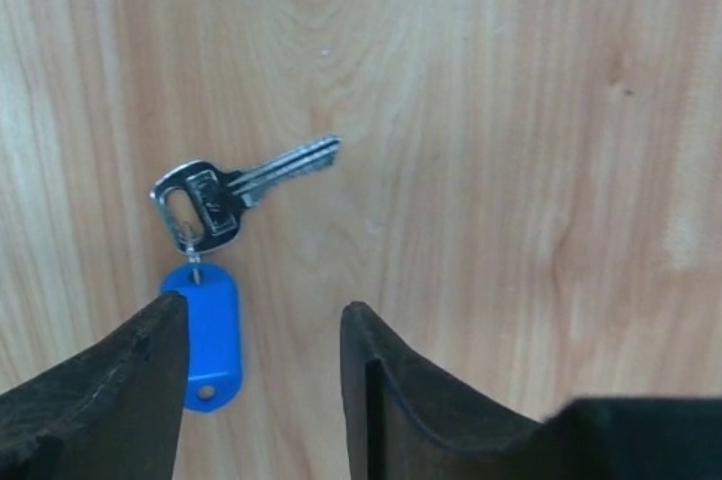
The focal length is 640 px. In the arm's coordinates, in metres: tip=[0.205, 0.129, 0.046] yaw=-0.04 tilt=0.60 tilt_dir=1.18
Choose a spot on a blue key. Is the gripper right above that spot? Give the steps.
Blue key: at (212, 295)
Spot straight below the gripper: (238, 257)
Error right in the image ≈ -0.009 m
Error up in the image ≈ -0.008 m
Image right, in the arm's axes = (cos(yaw), sin(yaw)) = (cos(-0.04), sin(-0.04)) = (0.999, -0.040)
Image up, in the arm's axes = (-sin(yaw), cos(yaw)) = (0.040, 0.999)
Move = error right · image right + error up · image up = -0.009 · (0.999, -0.040) + (-0.008) · (0.040, 0.999) = (-0.009, -0.008) m
New position = tip + move = (0.205, 0.129) + (-0.009, -0.008) = (0.196, 0.121) m
Distance to move = √((-0.009)² + (-0.008)²) = 0.012 m
Lined up (within 0.02 m)? 0.012 < 0.02, so yes
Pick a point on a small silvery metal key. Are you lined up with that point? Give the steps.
Small silvery metal key: at (225, 193)
Spot straight below the gripper: (238, 257)
Error right in the image ≈ -0.004 m
Error up in the image ≈ 0.019 m
Image right, in the arm's axes = (cos(yaw), sin(yaw)) = (cos(-0.04), sin(-0.04)) = (0.999, -0.040)
Image up, in the arm's axes = (-sin(yaw), cos(yaw)) = (0.040, 0.999)
Move = error right · image right + error up · image up = -0.004 · (0.999, -0.040) + 0.019 · (0.040, 0.999) = (-0.003, 0.019) m
New position = tip + move = (0.205, 0.129) + (-0.003, 0.019) = (0.202, 0.148) m
Distance to move = √((-0.003)² + 0.019²) = 0.019 m
Lined up (within 0.02 m)? 0.019 < 0.02, so yes
